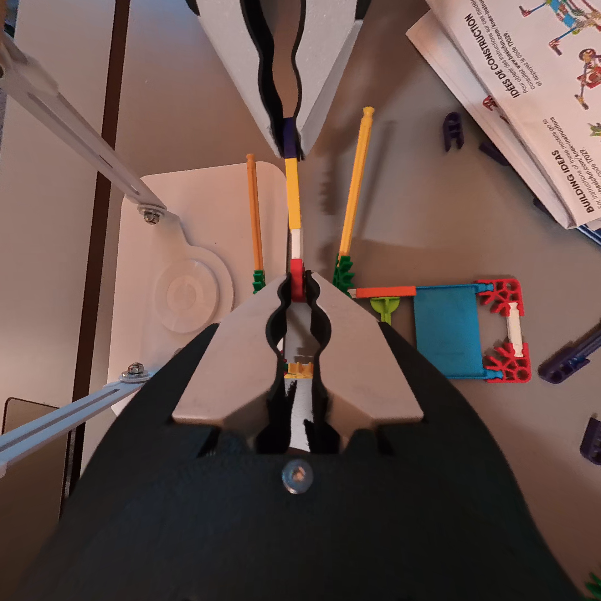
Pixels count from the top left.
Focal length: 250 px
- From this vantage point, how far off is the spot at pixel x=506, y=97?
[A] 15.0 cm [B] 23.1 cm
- A
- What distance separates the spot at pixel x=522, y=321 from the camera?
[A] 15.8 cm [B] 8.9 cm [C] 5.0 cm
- A
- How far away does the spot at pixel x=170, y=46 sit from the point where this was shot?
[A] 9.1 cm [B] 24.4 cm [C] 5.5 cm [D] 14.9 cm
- B
